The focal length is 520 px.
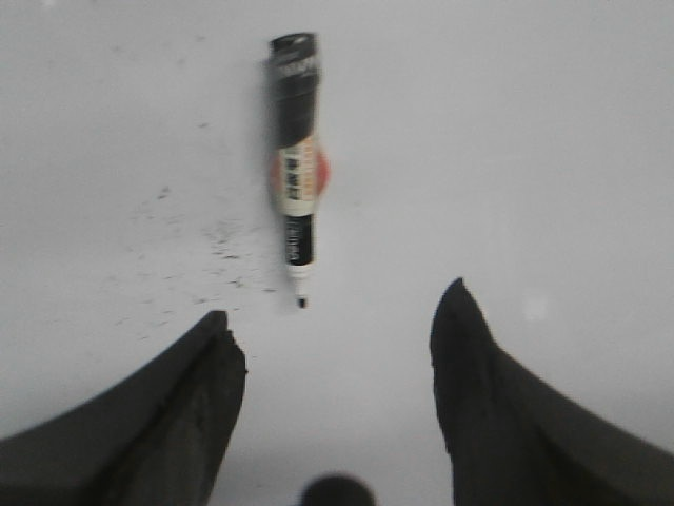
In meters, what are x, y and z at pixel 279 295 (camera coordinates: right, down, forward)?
(-0.034, 0.039, 0.303)

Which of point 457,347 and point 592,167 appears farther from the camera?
point 592,167

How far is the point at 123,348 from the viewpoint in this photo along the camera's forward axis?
1.015ft

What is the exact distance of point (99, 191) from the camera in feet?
0.875

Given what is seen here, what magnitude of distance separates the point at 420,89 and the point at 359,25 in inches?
1.68

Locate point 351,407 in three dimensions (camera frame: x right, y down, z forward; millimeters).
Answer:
(9, 118, 344)

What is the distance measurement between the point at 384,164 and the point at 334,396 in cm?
16.0

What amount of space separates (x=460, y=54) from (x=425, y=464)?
0.925 feet

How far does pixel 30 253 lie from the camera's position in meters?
0.278

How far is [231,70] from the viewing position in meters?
0.246

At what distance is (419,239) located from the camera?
0.294 meters

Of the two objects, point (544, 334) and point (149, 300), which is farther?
point (544, 334)

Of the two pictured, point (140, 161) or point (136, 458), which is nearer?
point (136, 458)

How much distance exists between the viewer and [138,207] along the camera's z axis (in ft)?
0.893

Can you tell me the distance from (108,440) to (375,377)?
0.281 m

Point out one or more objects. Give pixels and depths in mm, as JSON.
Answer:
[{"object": "black uncapped marker", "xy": [294, 158], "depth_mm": 240}, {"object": "whiteboard", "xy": [526, 158], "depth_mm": 277}]

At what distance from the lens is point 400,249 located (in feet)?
0.969

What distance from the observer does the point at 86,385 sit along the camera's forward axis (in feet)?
1.047
